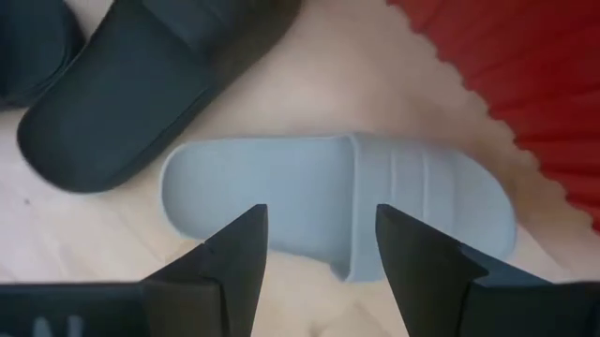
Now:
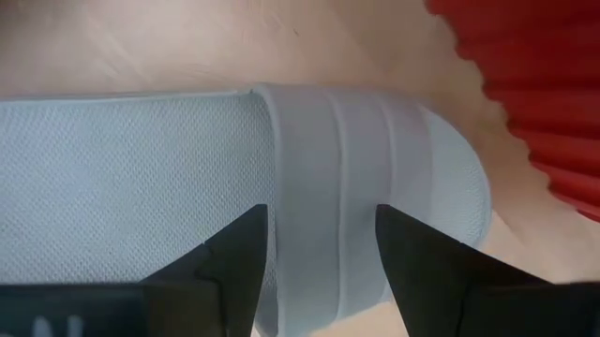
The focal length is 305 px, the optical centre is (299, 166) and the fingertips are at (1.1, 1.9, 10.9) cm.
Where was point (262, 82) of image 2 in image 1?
[354, 132]
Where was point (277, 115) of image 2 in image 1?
[359, 151]
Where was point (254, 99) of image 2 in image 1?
[345, 142]
